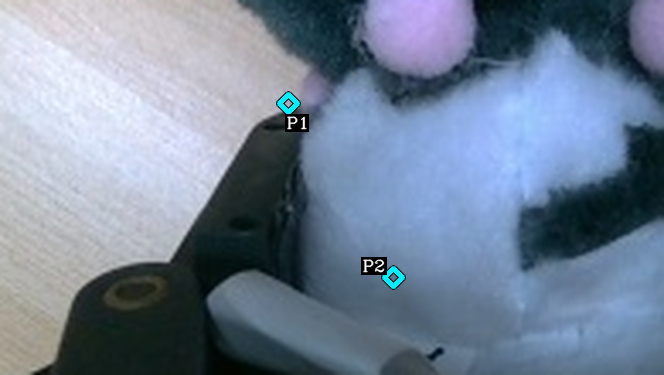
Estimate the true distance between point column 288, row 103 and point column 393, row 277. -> 11.2 cm
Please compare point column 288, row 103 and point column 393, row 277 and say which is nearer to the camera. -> point column 393, row 277
